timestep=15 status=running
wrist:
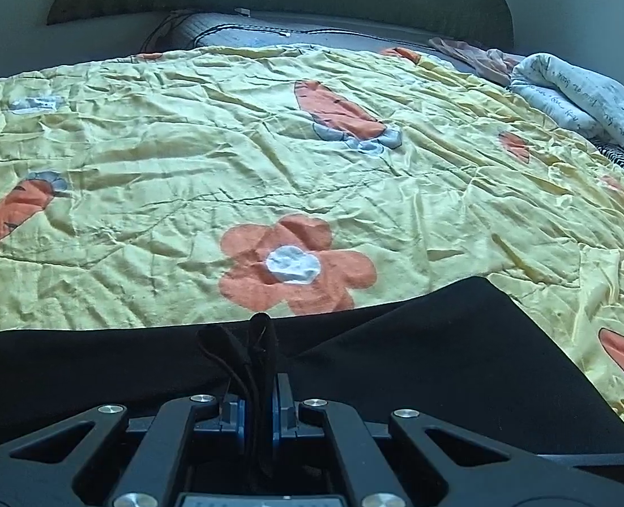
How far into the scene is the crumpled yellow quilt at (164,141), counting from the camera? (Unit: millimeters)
345 mm
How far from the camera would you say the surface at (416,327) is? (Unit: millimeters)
217 mm
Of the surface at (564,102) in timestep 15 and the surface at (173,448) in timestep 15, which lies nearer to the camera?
the surface at (173,448) in timestep 15
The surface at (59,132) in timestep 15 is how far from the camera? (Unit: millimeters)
352 mm
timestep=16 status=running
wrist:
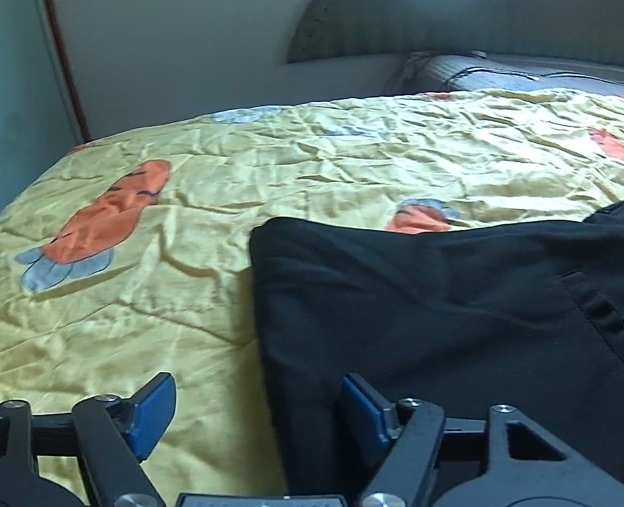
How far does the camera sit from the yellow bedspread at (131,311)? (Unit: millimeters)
243 mm
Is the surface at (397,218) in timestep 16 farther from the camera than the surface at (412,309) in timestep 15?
yes
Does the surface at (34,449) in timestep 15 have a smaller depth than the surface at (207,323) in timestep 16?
yes
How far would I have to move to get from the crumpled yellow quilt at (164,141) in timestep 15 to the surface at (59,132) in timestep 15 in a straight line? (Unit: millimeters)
121 mm
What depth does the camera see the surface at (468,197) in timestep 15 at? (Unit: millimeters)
376 mm
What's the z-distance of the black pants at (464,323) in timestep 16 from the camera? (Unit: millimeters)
189 mm
